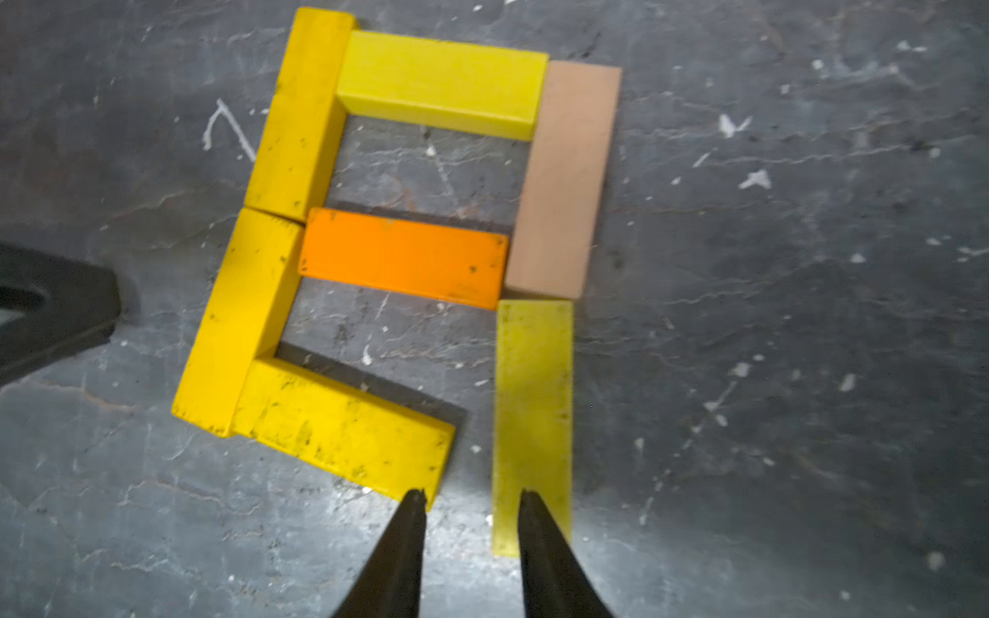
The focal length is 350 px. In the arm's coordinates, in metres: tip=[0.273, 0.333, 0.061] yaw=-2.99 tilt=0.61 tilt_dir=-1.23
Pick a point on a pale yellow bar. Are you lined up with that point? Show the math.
Pale yellow bar: at (532, 417)
Spot straight below the gripper: (490, 466)
Error right in the picture ~ 0.016 m
Error up in the picture ~ 0.017 m
Picture right, in the arm's axes = (cos(yaw), sin(yaw)) = (cos(-2.99), sin(-2.99)) = (-0.989, -0.151)
Picture up, in the arm's axes = (-sin(yaw), cos(yaw)) = (0.151, -0.989)
Move = error right * picture right + error up * picture up = 0.016 * (-0.989, -0.151) + 0.017 * (0.151, -0.989) = (-0.013, -0.019) m
Goal = tip + move = (0.273, 0.333) + (-0.013, -0.019) = (0.260, 0.314) m
Distance to move = sqrt((-0.013)**2 + (-0.019)**2) = 0.023 m
Lined up (within 0.02 m)? 0.023 >= 0.02, so no
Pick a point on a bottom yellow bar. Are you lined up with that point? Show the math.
Bottom yellow bar: at (343, 428)
Spot straight below the gripper: (490, 466)
Error right in the picture ~ -0.060 m
Error up in the picture ~ 0.010 m
Picture right, in the arm's axes = (cos(yaw), sin(yaw)) = (cos(-2.99), sin(-2.99)) = (-0.989, -0.151)
Picture up, in the arm's axes = (-sin(yaw), cos(yaw)) = (0.151, -0.989)
Move = error right * picture right + error up * picture up = -0.060 * (-0.989, -0.151) + 0.010 * (0.151, -0.989) = (0.061, -0.001) m
Goal = tip + move = (0.273, 0.333) + (0.061, -0.001) = (0.334, 0.332) m
Distance to move = sqrt(0.061**2 + (-0.001)**2) = 0.061 m
Lined up (within 0.02 m)? 0.061 >= 0.02, so no
